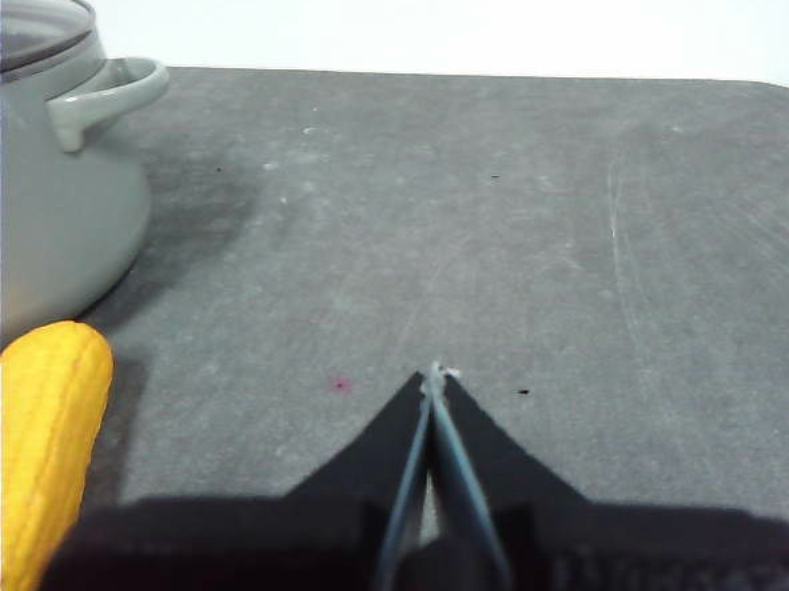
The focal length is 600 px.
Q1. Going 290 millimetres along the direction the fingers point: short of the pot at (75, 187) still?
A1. no

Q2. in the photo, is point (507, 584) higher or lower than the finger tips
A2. lower

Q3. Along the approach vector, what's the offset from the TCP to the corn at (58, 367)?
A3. ~10.0 centimetres

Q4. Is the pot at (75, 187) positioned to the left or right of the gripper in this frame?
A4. left

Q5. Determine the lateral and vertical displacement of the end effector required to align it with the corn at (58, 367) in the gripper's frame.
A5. 15.4 centimetres left, 5.4 centimetres down

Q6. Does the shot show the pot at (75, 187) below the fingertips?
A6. no

